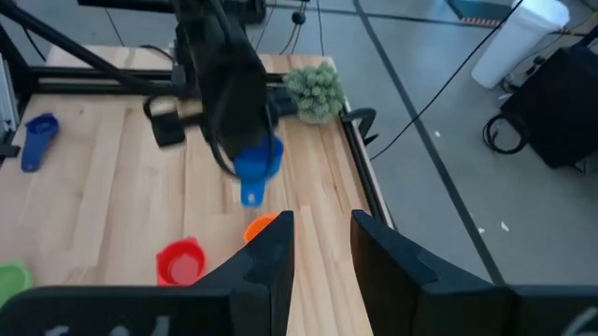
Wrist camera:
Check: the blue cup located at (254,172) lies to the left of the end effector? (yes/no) yes
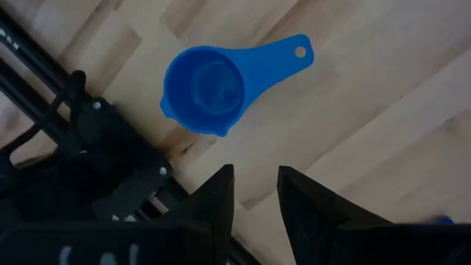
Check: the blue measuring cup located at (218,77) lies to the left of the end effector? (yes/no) yes
